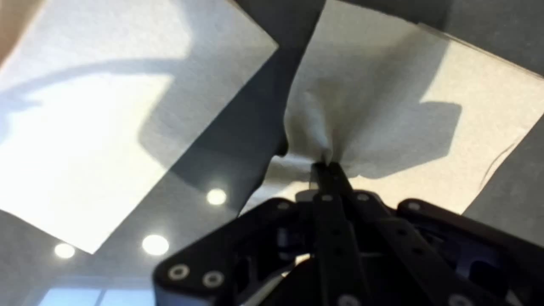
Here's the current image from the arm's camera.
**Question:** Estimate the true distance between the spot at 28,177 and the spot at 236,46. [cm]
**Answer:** 12.7 cm.

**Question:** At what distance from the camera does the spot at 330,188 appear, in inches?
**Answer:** 5.4 in.

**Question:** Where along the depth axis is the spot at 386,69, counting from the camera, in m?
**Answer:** 0.147 m.

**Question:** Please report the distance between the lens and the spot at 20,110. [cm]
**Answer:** 14.5 cm.

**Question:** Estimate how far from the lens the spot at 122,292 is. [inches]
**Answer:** 8.2 in.

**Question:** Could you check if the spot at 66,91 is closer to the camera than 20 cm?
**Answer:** Yes.

